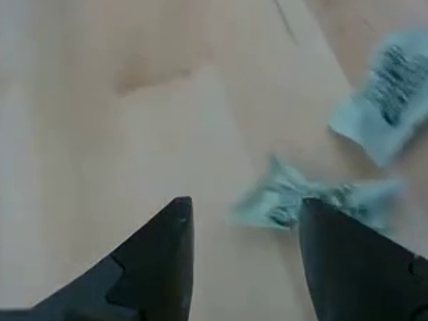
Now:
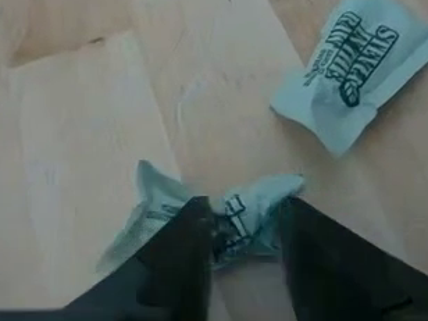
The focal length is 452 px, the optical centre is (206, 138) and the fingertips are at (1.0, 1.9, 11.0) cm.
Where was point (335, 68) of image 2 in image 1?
[379, 93]
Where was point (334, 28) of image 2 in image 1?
[379, 59]
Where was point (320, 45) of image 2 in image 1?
[367, 74]
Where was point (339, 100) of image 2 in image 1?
[383, 120]
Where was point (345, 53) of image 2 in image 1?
[388, 80]
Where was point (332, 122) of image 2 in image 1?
[377, 139]
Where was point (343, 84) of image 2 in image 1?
[386, 106]
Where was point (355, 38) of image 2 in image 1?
[396, 67]
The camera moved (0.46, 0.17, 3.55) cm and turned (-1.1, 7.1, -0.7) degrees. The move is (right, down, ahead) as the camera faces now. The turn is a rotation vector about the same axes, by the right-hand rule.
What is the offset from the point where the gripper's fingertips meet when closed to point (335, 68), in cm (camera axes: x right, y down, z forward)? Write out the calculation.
Match in image 1: (379, 93)
Lens distortion: small
Corrected for the turn = (379, 93) rotated by (1.1, -7.1, 0.7) degrees = (318, 88)
Disparity in y = 88 − 68 = 20 px
Pixels from centre = 88 − 138 = -50 px
Depth = (focal length × move down − pixels from centre × move ahead) / disparity = (452 × 0.17 − (-50) × 3.55) / 20 = (76.84 − (-177.5)) / 20 = 254.34 / 20 = 12.7 cm
Right of the camera = (x − centre x) × depth / focal length = (335 − 206) × 12.7 / 452 = 3.6 cm
Down from the camera = (y − centre y) × depth / focal length = (68 − 138) × 12.7 / 452 = -2.0 cm
From the fingertips = (right, down, depth) − fingertips = (3.6, -2.0, 12.7) − (1.0, 1.9, 11.0) = (2.6, -3.9, 1.7) cm
Between the fingers? no
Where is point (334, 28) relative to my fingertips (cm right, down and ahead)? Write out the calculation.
Match in image 1: (379, 59)
Lens distortion: small
Corrected for the turn = (379, 59) rotated by (1.1, -7.1, 0.7) degrees = (319, 55)
Disparity in y = 55 − 28 = 27 px
Pixels from centre = 55 − 138 = -83 px
Depth = (focal length × move down − pixels from centre × move ahead) / disparity = (452 × 0.17 − (-83) × 3.55) / 27 = (76.84 − (-294.65)) / 27 = 371.49 / 27 = 13.8 cm
Right of the camera = (x − centre x) × depth / focal length = (334 − 206) × 13.8 / 452 = 3.9 cm
Down from the camera = (y − centre y) × depth / focal length = (28 − 138) × 13.8 / 452 = -3.4 cm
From the fingertips = (right, down, depth) − fingertips = (3.9, -3.4, 13.8) − (1.0, 1.9, 11.0) = (2.9, -5.3, 2.8) cm
Between the fingers? no
